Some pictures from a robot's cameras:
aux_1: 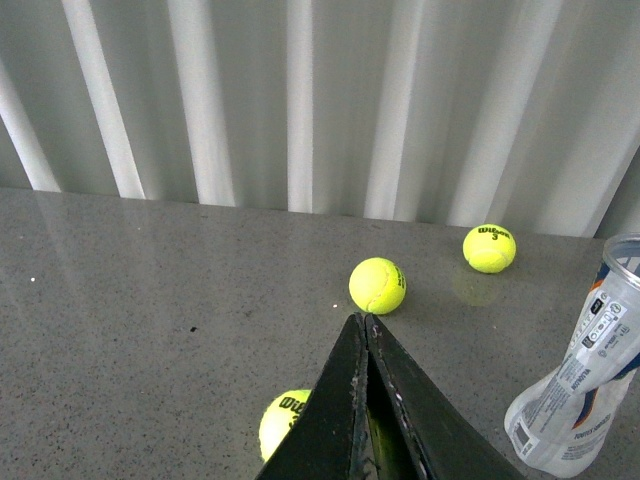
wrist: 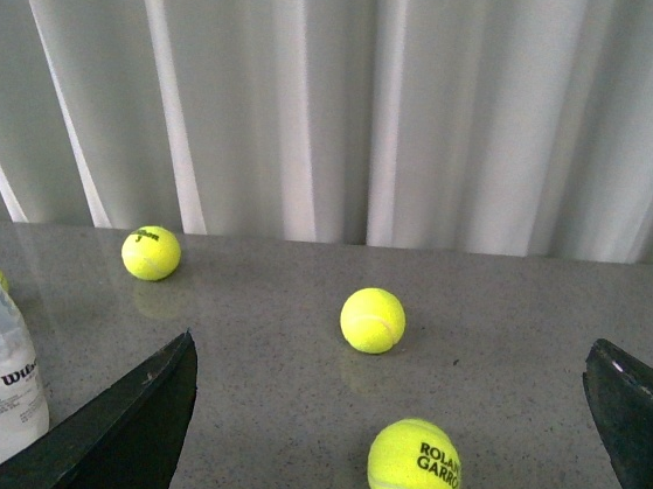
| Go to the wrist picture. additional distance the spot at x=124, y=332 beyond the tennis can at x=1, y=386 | 20.9 cm |
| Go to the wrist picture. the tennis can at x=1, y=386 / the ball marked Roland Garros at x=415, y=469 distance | 28.5 cm |
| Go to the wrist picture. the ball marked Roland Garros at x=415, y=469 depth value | 31.1 cm |
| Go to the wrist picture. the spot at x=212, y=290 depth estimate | 60.0 cm |
